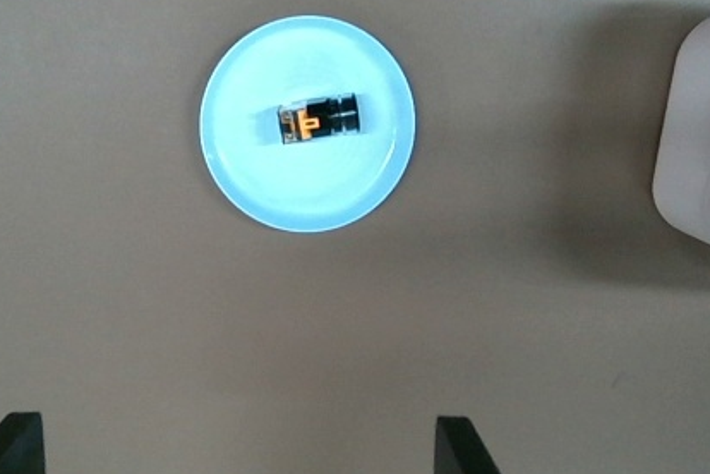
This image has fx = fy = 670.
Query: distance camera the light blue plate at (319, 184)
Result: 59.8 centimetres
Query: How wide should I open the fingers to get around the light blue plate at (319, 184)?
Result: 18.7 centimetres
